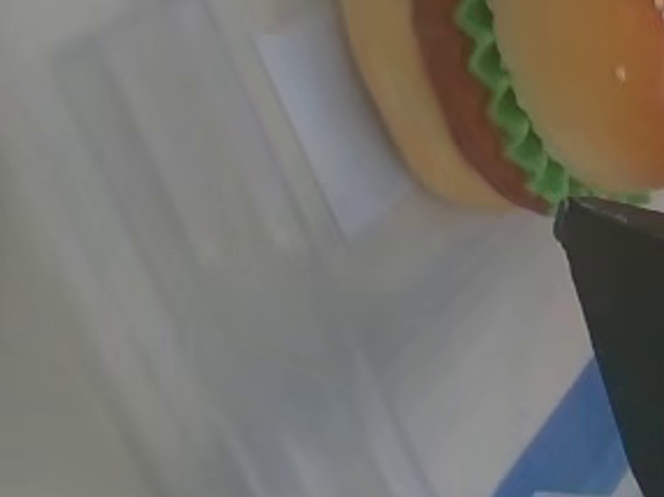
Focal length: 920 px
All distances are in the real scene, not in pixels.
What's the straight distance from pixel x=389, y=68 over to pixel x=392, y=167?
2 cm
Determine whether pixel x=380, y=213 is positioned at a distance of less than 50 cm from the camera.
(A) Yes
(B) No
(A) Yes
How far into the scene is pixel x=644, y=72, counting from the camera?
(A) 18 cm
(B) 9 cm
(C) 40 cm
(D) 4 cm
(A) 18 cm
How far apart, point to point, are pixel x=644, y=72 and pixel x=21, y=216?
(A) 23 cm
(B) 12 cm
(B) 12 cm
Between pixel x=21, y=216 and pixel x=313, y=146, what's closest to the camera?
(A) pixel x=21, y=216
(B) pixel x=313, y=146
(A) pixel x=21, y=216
